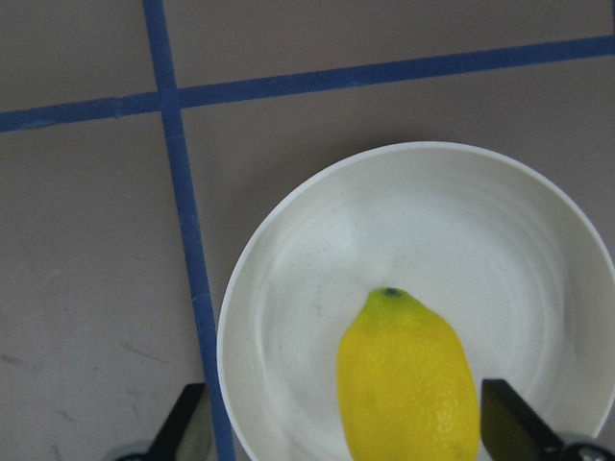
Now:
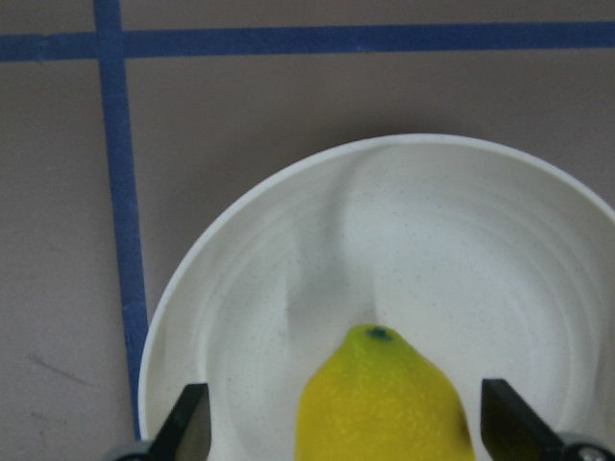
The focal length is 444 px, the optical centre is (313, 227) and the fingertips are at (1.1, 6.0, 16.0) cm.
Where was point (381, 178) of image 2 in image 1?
[381, 178]
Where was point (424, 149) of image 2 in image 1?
[410, 154]
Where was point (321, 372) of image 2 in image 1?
[351, 326]
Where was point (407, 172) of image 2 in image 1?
[400, 172]
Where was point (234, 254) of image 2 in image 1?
[277, 247]
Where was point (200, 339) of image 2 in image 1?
[255, 317]
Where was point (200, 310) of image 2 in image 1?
[254, 293]
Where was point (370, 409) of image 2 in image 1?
[391, 342]
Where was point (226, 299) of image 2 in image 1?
[272, 283]
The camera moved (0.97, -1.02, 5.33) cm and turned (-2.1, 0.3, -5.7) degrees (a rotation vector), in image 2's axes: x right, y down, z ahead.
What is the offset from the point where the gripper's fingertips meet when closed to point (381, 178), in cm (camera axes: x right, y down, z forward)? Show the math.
In image 1: (381, 178)
Lens distortion: small, but there's too little parallax to triangulate reliably
Depth by eye ~ 16.4 cm
Right of the camera = (x - centre x) * depth / focal length = (381 - 313) * 16.4 / 444 = 2.5 cm
Down from the camera = (y - centre y) * depth / focal length = (178 - 227) * 16.4 / 444 = -1.8 cm
Offset = (right, down, depth) - fingertips = (2.5, -1.8, 16.4) - (1.1, 6.0, 16.0) = (1.4, -7.8, 0.4) cm
If I closed now, would that point be between the fingertips? no
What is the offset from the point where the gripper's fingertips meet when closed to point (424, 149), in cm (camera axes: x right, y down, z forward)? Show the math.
In image 1: (410, 154)
Lens distortion: small
With the camera's turn undone = (410, 154) rotated by (2.1, -0.3, 5.7) degrees = (416, 147)
Shift in x = 416 - 424 = -8 px, too small to triangulate
Depth by eye ~ 15.2 cm
Right of the camera = (x - centre x) * depth / focal length = (424 - 313) * 15.2 / 444 = 3.8 cm
Down from the camera = (y - centre y) * depth / focal length = (149 - 227) * 15.2 / 444 = -2.7 cm
Offset = (right, down, depth) - fingertips = (3.8, -2.7, 15.2) - (1.1, 6.0, 16.0) = (2.7, -8.7, -0.8) cm
If I closed now, would that point be between the fingertips? no
